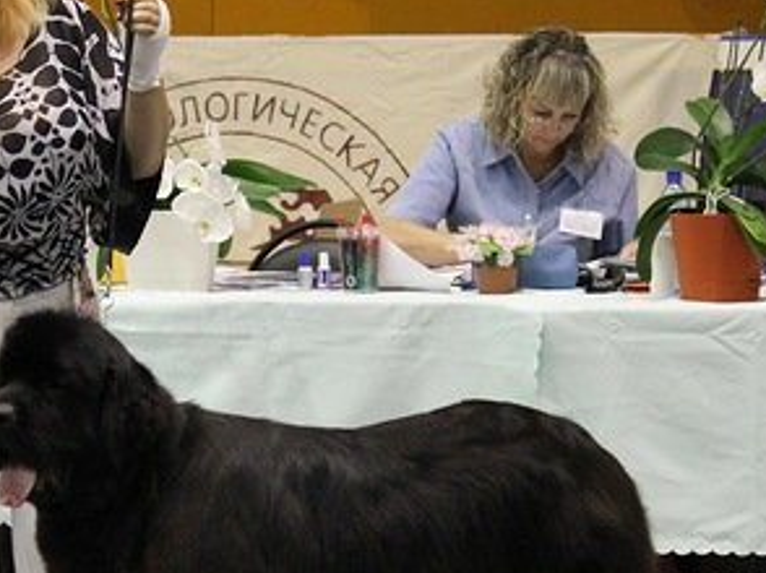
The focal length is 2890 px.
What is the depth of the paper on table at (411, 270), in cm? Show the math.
Opposite edges: (377, 253), (457, 286)
Physical span ≈ 20.0 cm
Span in pixels = sqrt((457 - 377)^2 + (286 - 253)^2) = 87 px
Depth = focal length * physical span / span in pixels = 2890 * 20.0 / 87 = 664.4 cm
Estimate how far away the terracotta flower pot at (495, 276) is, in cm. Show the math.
Opposite edges: (472, 278), (519, 278)
Physical span ≈ 10.8 cm
Span in pixels = 519 - 472 = 47 px
Depth = focal length * physical span / span in pixels = 2890 * 10.8 / 47 = 664.1 cm
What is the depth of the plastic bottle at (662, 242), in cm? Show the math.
Opposite edges: (669, 171), (662, 298)
Physical span ≈ 28.4 cm
Span in pixels = sqrt((669 - 662)^2 + (298 - 171)^2) = 127 px
Depth = focal length * physical span / span in pixels = 2890 * 28.4 / 127 = 646.3 cm
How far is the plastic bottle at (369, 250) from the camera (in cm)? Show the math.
Opposite edges: (367, 210), (369, 290)
Physical span ≈ 18.5 cm
Span in pixels = sqrt((369 - 367)^2 + (290 - 210)^2) = 80 px
Depth = focal length * physical span / span in pixels = 2890 * 18.5 / 80 = 668.3 cm
